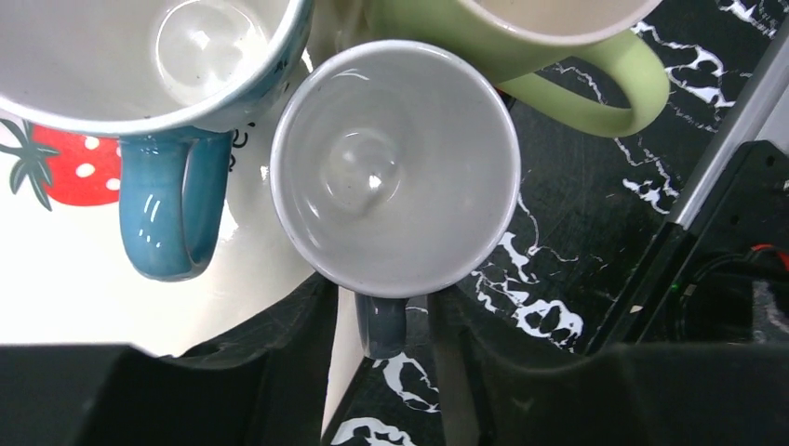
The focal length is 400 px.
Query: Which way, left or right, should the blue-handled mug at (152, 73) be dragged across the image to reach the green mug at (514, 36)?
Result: Right.
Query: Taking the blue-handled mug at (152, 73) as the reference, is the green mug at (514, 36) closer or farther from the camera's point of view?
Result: Closer.
